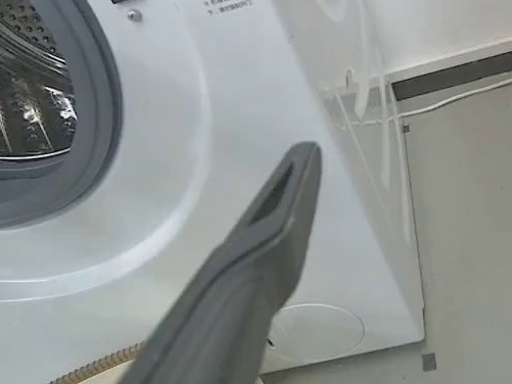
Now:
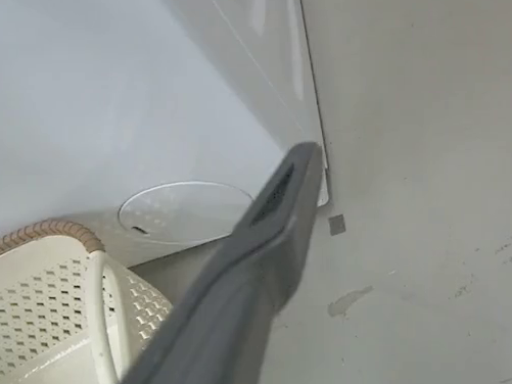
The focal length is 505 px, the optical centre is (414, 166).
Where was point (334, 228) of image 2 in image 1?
[426, 365]
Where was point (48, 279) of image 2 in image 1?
hidden
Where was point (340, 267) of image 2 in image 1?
out of view
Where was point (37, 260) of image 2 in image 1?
hidden
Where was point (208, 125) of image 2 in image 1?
[345, 261]
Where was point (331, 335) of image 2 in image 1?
out of view
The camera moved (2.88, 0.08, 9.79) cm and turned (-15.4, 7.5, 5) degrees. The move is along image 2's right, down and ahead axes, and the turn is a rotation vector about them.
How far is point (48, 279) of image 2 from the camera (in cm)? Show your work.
In image 1: hidden, so can't triangulate
Estimated depth: about 46.1 cm
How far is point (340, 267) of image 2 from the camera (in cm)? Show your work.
In image 1: out of view, so can't triangulate
Estimated depth: about 52.6 cm
